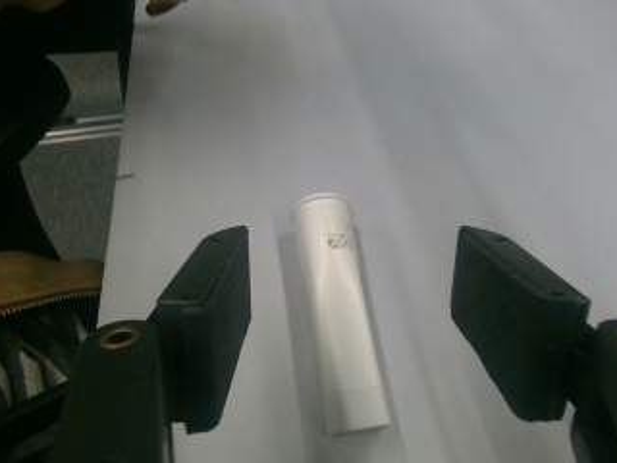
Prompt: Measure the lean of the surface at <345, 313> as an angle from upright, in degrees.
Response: 84

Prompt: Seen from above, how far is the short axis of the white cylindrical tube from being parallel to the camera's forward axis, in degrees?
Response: 82

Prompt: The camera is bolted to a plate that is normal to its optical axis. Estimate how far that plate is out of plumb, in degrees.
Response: 57

